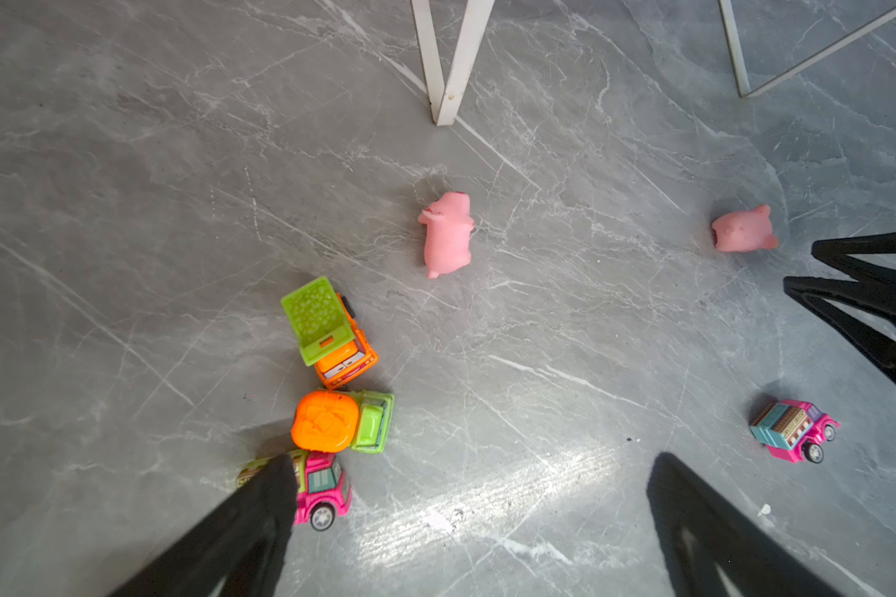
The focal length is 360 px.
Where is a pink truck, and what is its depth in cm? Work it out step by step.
Position in the image: (790, 426)
Opposite edges: (775, 457), (814, 404)
Size in pixels = √((814 − 775)² + (457 − 404)²) = 66 px
Actual size ≈ 4.7 cm
Distance = focal length × actual size ÷ size in pixels = 360 × 4.7 ÷ 66 = 25.6 cm
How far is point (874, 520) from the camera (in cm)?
31.0
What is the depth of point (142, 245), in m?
0.19
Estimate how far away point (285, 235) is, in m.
0.21
